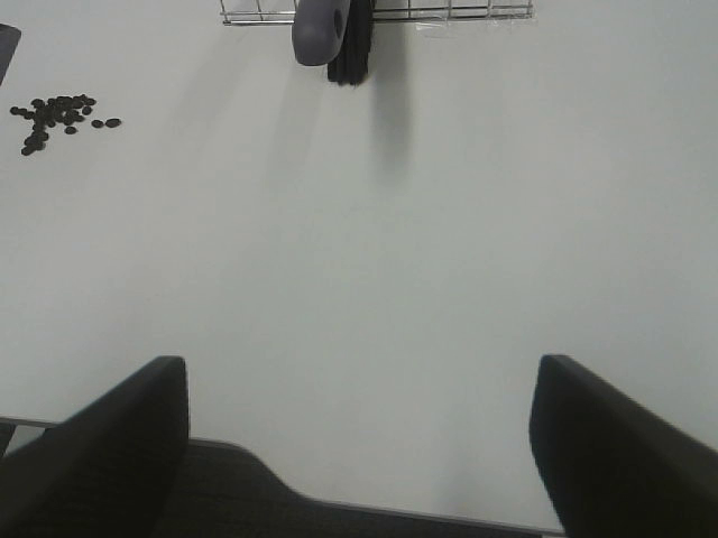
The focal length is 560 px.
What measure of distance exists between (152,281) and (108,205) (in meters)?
0.087

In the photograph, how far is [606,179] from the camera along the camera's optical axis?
41.6cm

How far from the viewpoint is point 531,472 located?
314 millimetres

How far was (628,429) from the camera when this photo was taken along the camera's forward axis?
8.7cm

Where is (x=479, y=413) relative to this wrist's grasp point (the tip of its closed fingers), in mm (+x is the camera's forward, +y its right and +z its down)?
(214, 71, 66)

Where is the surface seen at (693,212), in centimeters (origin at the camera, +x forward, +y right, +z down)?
(39.5, 23.3, -2.6)

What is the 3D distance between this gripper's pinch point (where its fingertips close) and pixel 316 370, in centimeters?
24.3

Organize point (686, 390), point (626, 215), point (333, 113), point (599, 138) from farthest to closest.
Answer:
point (333, 113) → point (599, 138) → point (626, 215) → point (686, 390)

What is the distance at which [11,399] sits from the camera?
36.7 centimetres

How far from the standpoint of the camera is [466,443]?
325 mm

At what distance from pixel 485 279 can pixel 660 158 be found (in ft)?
0.557

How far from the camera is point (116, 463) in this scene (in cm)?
8.7

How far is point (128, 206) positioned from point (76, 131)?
0.109 meters

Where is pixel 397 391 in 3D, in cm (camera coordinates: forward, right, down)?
(34.5, 2.3, 8.7)

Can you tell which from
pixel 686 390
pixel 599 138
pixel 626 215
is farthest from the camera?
pixel 599 138

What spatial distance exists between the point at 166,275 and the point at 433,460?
22.5 centimetres

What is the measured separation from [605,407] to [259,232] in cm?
34.8

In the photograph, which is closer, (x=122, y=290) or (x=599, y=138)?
(x=122, y=290)

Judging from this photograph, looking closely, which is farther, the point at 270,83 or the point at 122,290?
the point at 270,83

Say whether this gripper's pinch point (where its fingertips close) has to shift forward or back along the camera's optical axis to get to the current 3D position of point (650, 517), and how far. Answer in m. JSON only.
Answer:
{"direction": "back", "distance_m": 0.042}

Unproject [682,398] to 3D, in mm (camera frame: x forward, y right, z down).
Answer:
(328, 187, 86)

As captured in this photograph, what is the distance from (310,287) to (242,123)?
17.7cm

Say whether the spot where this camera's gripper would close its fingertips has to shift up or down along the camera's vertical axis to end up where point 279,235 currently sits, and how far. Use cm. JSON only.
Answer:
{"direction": "up", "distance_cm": 4.1}

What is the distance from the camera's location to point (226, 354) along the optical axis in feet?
1.213

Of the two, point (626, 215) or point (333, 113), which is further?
point (333, 113)

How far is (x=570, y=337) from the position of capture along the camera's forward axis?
13.92 inches

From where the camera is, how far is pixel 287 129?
18.70 inches
